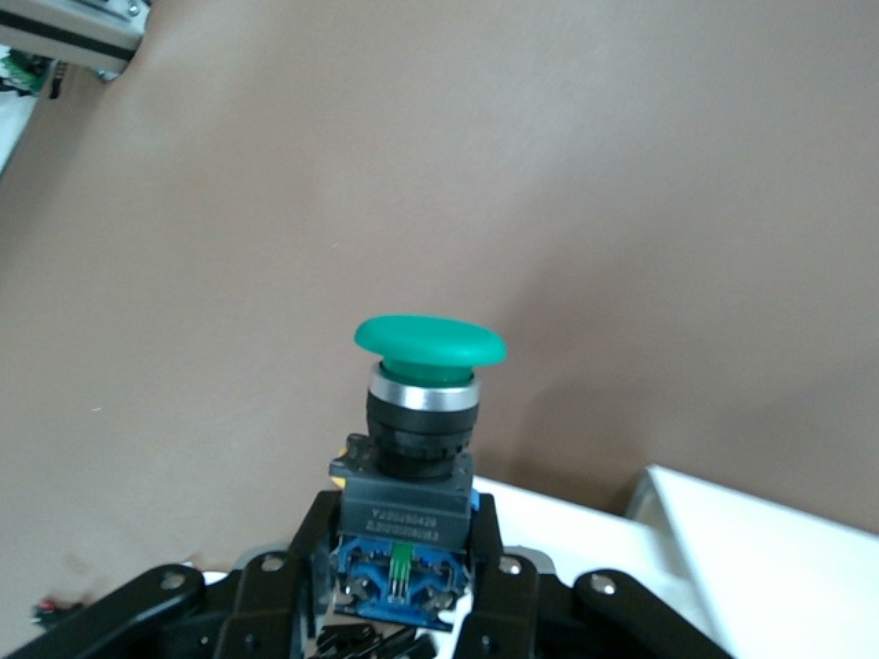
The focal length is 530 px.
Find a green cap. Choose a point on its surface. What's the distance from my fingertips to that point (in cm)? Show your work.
Where the fingertips would meet: at (407, 525), depth: about 16.4 cm
Green cap: at (426, 350), depth: about 13.1 cm
Forward = object depth - fingertip depth = 13.1 - 16.4 = -3.3 cm
Right of the fingertips: about 0.7 cm
Down from the fingertips: about -5.5 cm
Distance = sqrt(forward^2 + right^2 + down^2) = sqrt((-3.3)^2 + 0.7^2 + (-5.5)^2) = 6.5 cm
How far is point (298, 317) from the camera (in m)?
0.484
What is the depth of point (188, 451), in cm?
54.6
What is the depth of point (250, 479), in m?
0.543
